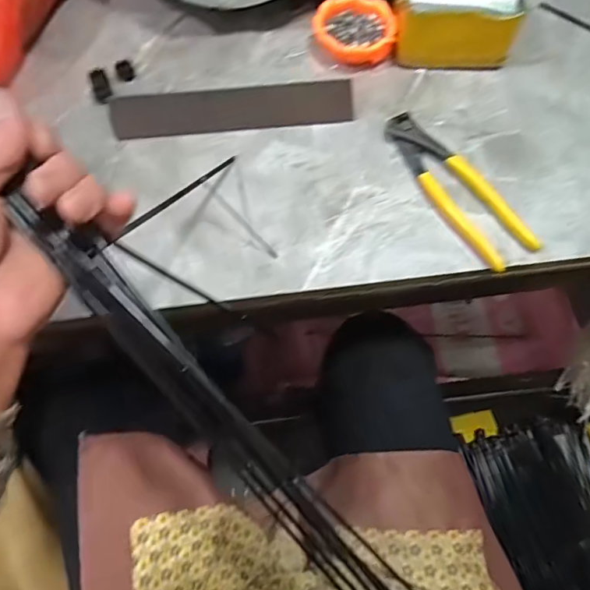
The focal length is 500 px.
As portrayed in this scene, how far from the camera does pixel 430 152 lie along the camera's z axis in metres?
0.446

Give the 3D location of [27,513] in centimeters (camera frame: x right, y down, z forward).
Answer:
(-35.3, 28.8, 66.2)

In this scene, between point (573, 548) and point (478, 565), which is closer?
point (478, 565)

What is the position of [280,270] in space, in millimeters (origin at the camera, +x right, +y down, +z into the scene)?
(-11, -19, 398)

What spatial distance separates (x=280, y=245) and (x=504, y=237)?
7.34 inches

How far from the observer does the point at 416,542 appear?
0.456 meters

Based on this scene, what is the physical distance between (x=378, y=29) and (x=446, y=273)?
266 millimetres

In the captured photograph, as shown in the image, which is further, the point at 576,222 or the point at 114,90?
the point at 114,90

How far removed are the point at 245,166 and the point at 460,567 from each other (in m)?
0.405

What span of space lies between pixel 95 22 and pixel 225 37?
0.452 ft

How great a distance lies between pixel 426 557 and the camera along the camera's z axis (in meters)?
0.449

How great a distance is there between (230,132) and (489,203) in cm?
23.9

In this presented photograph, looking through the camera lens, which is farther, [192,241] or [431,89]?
[431,89]

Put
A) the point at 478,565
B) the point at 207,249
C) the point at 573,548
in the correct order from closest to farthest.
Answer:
the point at 207,249
the point at 478,565
the point at 573,548

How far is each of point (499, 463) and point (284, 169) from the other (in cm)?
84.5

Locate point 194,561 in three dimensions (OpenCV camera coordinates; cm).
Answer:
(-9.1, 24.1, 45.3)

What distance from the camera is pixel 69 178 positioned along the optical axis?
0.239 m

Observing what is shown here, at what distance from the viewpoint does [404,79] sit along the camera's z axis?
1.587ft

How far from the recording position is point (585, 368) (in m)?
0.972

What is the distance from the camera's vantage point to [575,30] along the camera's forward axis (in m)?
0.520

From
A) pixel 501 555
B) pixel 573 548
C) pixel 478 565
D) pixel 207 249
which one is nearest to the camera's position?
pixel 207 249

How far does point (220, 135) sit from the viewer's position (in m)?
0.458

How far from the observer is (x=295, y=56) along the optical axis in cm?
49.8
